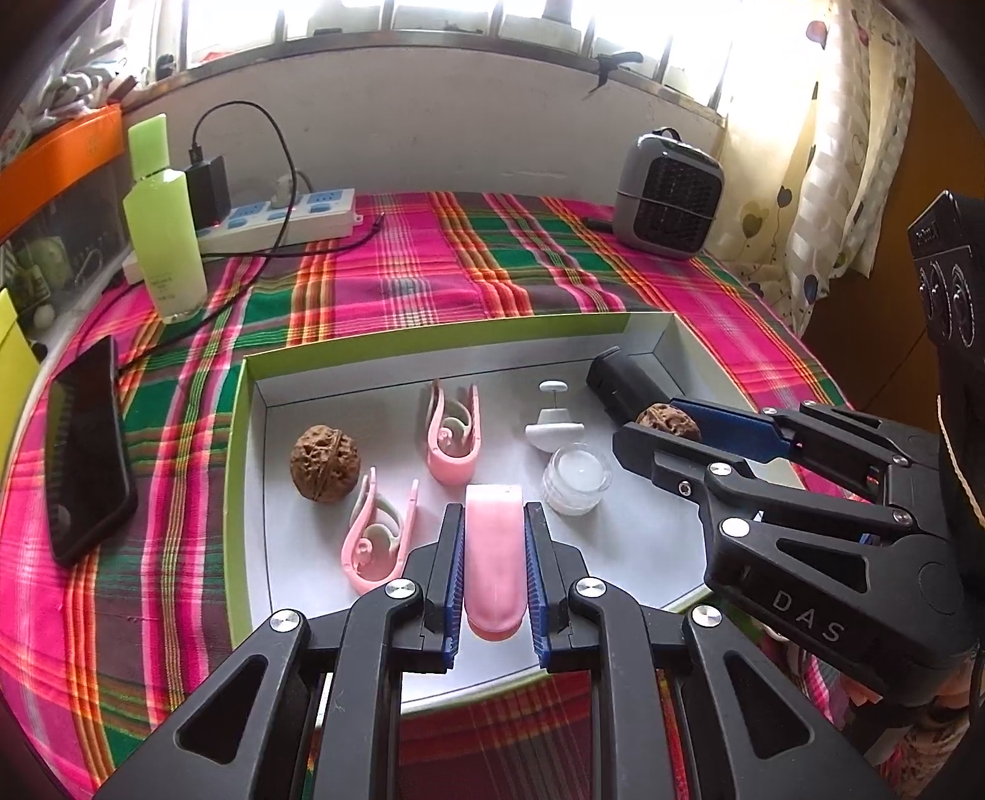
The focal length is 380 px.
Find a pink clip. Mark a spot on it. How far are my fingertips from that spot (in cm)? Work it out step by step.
Where the fingertips would meet: pixel (491, 517), depth: about 13.1 cm
Pink clip: pixel (453, 426), depth: about 16.0 cm
Forward = object depth - fingertip depth = 16.0 - 13.1 = 2.9 cm
Right of the fingertips: about -1.6 cm
Down from the fingertips: about -3.1 cm
Distance = sqrt(forward^2 + right^2 + down^2) = sqrt(2.9^2 + (-1.6)^2 + (-3.1)^2) = 4.5 cm
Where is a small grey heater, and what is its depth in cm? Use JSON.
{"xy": [671, 184], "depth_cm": 29.5}
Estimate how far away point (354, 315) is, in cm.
21.9
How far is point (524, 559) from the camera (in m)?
0.102
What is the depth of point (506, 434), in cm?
17.8
